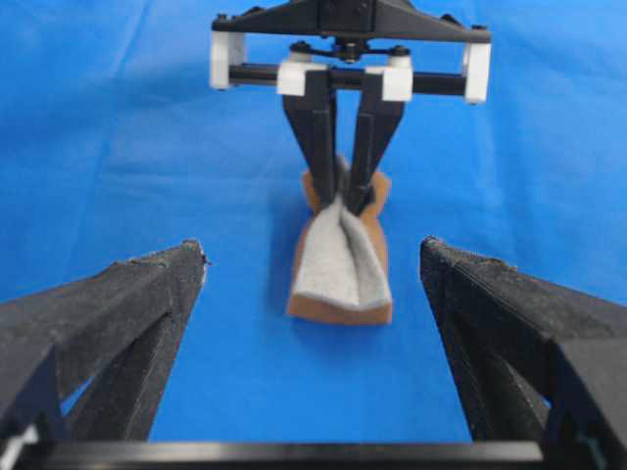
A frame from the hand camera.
Work out which of point 220,317 and point 552,371 is closer to the camera. Format: JSON
=> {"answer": "point 552,371"}
At what distance from the camera does point 513,386 appear in inches? Round it. Format: JSON
=> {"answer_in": 5}
I'm checking: point 561,90 further than 30 inches from the camera? Format: JSON
=> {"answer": false}
What depth does the camera see point 419,349 at in inches? Round it. Format: JSON
=> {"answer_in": 13}
What's the range from the camera to point 386,330 in inches? Round it. Format: JSON
=> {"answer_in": 13}
